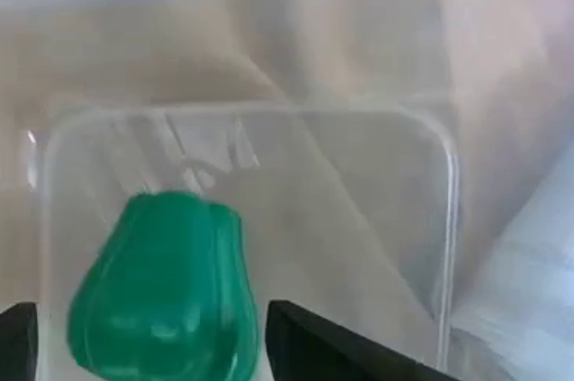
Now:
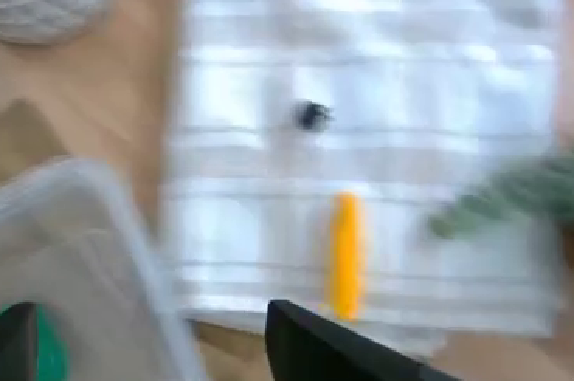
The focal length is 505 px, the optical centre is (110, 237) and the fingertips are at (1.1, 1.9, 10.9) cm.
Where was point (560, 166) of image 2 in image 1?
out of view
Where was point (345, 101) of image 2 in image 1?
out of view
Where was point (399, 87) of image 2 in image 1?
out of view
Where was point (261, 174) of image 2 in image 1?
out of view
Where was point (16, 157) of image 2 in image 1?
out of view
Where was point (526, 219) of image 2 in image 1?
out of view
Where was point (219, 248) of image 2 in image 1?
out of view
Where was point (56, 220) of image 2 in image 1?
[335, 47]
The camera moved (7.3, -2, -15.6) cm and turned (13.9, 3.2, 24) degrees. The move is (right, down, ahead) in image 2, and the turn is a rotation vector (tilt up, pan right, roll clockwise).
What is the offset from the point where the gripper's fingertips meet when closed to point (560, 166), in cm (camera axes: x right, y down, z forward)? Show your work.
In image 1: out of view, so can't triangulate
Depth ≈ 25.4 cm
Right of the camera ≈ 23.0 cm
Down from the camera ≈ -3.6 cm
Offset = (right, down, depth) − fingertips = (23.0, -3.6, 25.4) − (1.1, 1.9, 10.9) = (21.9, -5.5, 14.5) cm
Between the fingers? no
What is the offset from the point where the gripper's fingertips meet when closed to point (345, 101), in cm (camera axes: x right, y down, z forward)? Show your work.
In image 1: out of view, so can't triangulate
Depth ≈ 27.7 cm
Right of the camera = (x − centre x) × depth ÷ focal length = (345 − 110) × 27.7 ÷ 505 = 12.9 cm
Down from the camera = (y − centre y) × depth ÷ focal length = (101 − 237) × 27.7 ÷ 505 = -7.5 cm
Offset = (right, down, depth) − fingertips = (12.9, -7.5, 27.7) − (1.1, 1.9, 10.9) = (11.8, -9.4, 16.8) cm
Between the fingers? no
